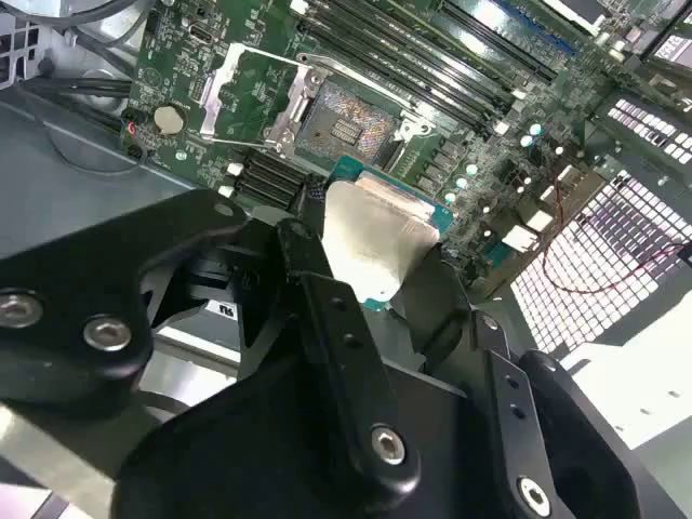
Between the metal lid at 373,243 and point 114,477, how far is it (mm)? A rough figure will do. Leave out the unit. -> 106
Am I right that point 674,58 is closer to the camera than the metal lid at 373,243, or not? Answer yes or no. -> no
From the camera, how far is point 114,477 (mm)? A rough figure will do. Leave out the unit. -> 53
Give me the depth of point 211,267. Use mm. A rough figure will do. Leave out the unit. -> 101
